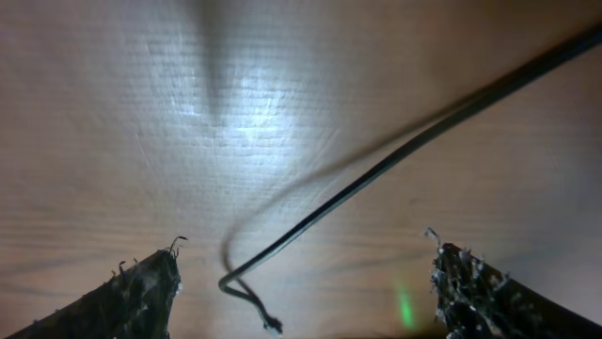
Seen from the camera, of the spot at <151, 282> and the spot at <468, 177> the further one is the spot at <468, 177>.
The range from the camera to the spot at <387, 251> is 19 centimetres.
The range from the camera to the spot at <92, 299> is 7 centimetres.
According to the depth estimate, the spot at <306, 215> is 16 centimetres from the camera.
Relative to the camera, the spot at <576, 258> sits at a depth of 21 centimetres.
